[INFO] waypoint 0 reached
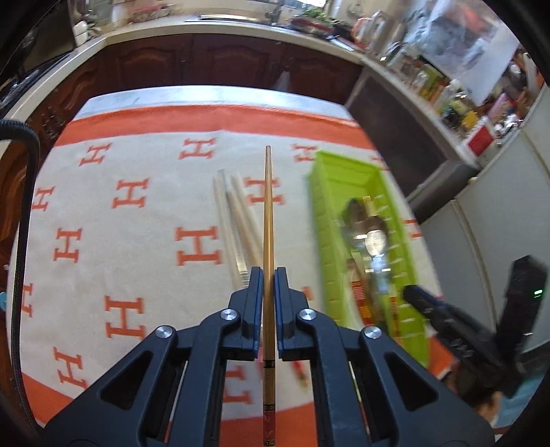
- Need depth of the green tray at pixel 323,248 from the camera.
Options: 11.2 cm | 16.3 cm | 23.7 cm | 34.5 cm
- 23.7 cm
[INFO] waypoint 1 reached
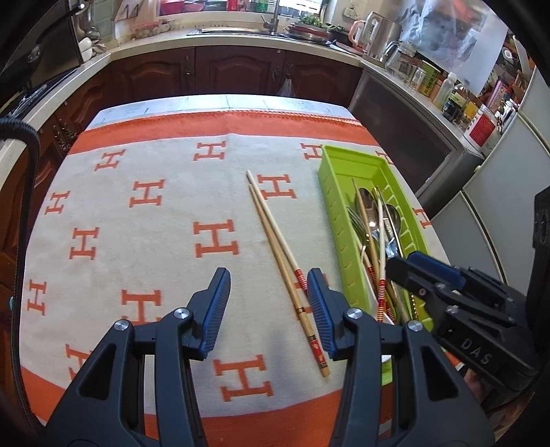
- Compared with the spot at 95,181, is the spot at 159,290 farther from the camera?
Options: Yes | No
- No
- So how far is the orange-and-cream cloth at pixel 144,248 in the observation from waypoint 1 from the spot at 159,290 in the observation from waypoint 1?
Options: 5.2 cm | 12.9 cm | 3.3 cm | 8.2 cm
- 5.2 cm
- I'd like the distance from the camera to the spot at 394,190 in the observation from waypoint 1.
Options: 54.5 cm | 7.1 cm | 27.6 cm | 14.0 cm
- 27.6 cm
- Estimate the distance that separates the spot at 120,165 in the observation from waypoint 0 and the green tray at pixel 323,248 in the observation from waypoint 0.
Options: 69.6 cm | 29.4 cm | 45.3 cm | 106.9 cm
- 29.4 cm
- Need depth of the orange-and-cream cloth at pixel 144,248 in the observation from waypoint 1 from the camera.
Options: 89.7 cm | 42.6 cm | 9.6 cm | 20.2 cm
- 20.2 cm
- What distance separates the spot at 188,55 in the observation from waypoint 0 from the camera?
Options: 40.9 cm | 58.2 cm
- 58.2 cm
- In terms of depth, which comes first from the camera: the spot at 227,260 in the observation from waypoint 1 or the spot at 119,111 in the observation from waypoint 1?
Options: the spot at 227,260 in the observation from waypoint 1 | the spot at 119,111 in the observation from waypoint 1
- the spot at 227,260 in the observation from waypoint 1
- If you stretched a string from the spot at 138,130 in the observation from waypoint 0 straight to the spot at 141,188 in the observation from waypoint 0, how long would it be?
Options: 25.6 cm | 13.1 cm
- 13.1 cm
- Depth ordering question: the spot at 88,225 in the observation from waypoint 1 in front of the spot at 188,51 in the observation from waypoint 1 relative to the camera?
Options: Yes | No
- Yes
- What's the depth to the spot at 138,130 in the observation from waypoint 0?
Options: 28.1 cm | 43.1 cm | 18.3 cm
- 28.1 cm
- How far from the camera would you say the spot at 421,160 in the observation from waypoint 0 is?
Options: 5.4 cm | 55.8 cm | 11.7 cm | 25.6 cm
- 55.8 cm
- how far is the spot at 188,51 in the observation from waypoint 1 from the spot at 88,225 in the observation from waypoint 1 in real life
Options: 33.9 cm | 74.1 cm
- 74.1 cm
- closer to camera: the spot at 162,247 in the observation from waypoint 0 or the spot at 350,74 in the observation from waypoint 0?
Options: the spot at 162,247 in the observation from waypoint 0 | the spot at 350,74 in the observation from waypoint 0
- the spot at 162,247 in the observation from waypoint 0
